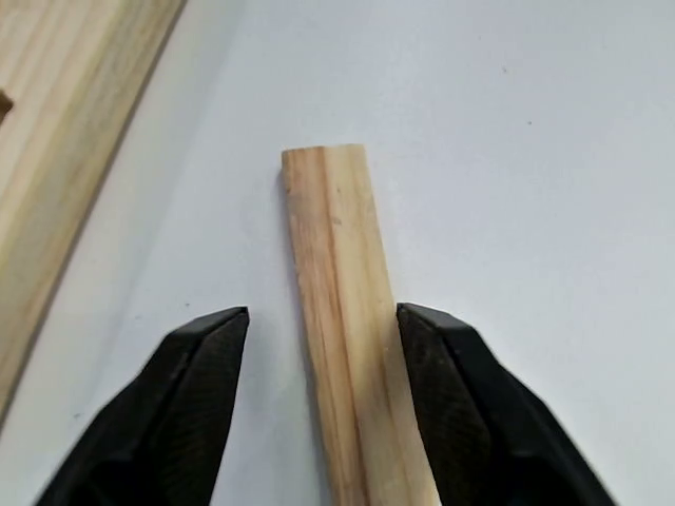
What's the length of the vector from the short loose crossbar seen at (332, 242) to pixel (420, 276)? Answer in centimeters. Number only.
3.5
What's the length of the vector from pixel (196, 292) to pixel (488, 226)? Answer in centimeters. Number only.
10.4
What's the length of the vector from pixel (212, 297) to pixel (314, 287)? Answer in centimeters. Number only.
3.7
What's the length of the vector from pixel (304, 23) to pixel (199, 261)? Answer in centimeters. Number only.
10.2
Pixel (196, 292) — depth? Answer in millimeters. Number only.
109
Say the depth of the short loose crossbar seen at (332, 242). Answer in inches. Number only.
3.9
